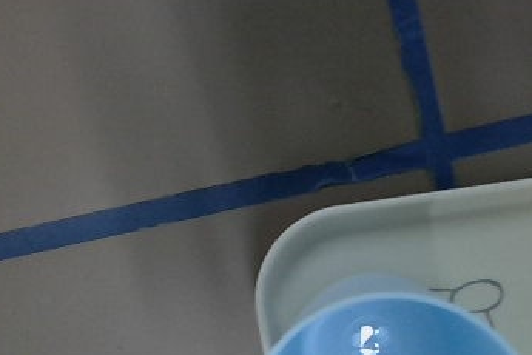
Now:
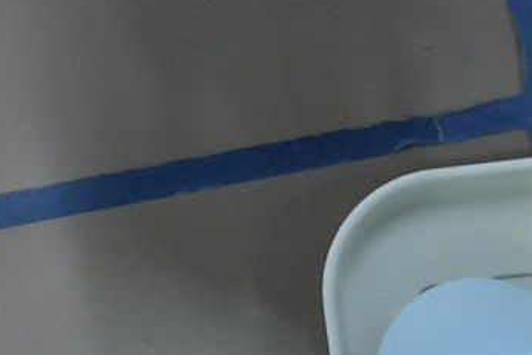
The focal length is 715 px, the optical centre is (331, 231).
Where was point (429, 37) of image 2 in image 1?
[339, 97]
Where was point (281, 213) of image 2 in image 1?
[224, 243]
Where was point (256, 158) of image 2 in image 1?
[202, 198]
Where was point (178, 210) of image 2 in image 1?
[141, 242]
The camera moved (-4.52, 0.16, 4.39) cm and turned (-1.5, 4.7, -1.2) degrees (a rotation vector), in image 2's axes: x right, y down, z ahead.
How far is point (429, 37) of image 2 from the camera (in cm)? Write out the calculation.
Match in image 1: (339, 97)
Lens distortion: small
Without the rotation = (339, 97) rotated by (1.5, -4.7, 1.2) degrees = (283, 77)
Parallax in x = 283 − 429 = -146 px
Pixels from centre = 283 − 331 = -48 px
Depth = (focal length × move right − pixels from centre × move ahead) / parallax = (715 × (-4.52) − (-48) × 4.39) / (-146) = (-3231.8 − (-210.72)) / (-146) = -3021.08 / (-146) = 20.7 cm
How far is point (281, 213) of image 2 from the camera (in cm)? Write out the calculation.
Match in image 1: (224, 243)
Lens distortion: small
Without the rotation = (224, 243) rotated by (1.5, -4.7, 1.2) degrees = (163, 221)
Parallax in x = 163 − 281 = -118 px
Pixels from centre = 163 − 331 = -168 px
Depth = (focal length × move right − pixels from centre × move ahead) / parallax = (715 × (-4.52) − (-168) × 4.39) / (-118) = (-3231.8 − (-737.52)) / (-118) = -2494.28 / (-118) = 21.1 cm
